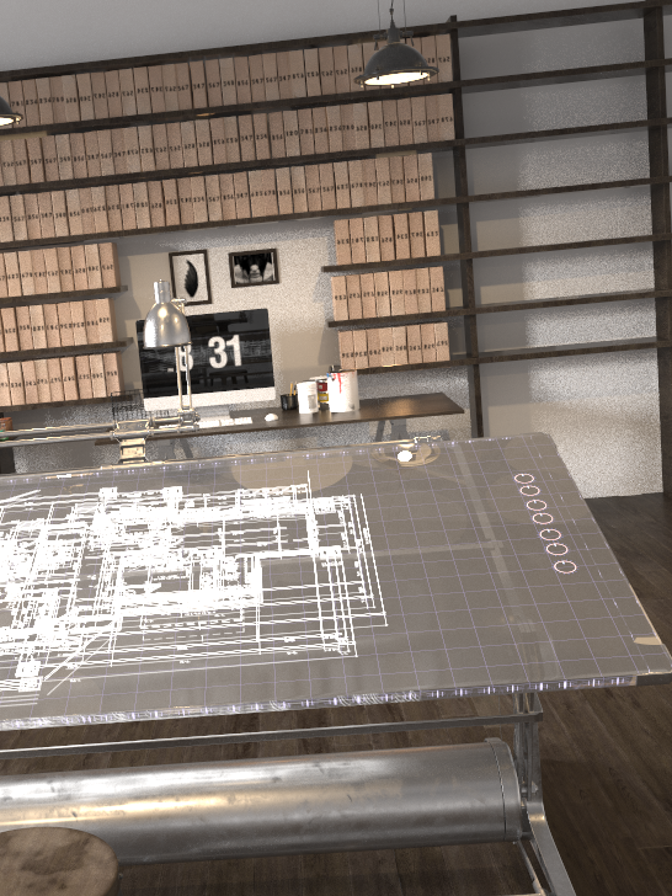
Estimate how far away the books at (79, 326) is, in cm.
558.3
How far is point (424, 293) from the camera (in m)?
5.449
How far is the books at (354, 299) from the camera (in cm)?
550.3
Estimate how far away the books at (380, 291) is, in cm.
549.3
